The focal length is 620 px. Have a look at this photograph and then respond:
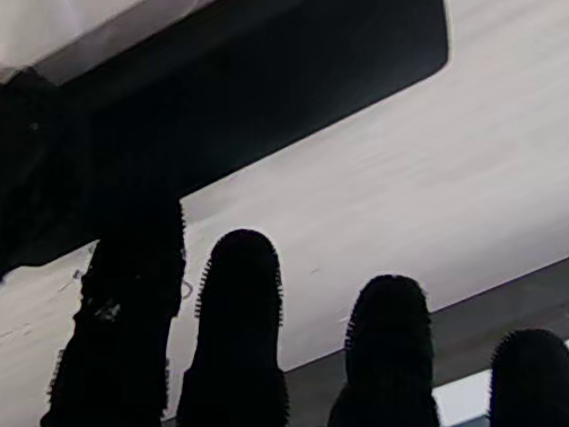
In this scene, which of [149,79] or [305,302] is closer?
[149,79]

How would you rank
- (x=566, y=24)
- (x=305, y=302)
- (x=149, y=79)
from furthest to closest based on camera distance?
(x=305, y=302), (x=566, y=24), (x=149, y=79)

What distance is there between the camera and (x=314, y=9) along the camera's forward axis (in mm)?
103

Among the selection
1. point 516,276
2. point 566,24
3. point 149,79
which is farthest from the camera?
point 516,276

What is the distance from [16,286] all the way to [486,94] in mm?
140

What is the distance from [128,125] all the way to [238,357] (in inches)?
2.24

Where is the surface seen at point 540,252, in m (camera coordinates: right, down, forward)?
(0.157, 0.024, 0.417)

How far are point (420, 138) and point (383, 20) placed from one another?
7.9 cm

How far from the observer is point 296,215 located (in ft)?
0.66

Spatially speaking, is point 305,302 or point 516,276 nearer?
point 305,302

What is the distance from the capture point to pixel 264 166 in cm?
16.1

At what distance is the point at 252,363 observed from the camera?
136 millimetres

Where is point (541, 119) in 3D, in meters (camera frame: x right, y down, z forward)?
(0.079, -0.030, 0.210)

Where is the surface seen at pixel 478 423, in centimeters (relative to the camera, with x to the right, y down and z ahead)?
(13.4, 14.8, 46.6)

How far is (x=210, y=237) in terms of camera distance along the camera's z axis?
0.618ft

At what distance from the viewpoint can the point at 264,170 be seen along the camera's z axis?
164 millimetres

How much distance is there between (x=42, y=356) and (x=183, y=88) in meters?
0.16

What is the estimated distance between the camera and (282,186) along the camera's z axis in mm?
177

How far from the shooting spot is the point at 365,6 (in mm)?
107

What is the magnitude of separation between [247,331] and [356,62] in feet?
0.20

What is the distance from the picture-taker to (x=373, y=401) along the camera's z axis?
0.14 meters

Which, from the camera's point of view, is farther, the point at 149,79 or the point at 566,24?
the point at 566,24

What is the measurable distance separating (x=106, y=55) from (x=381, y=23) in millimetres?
49
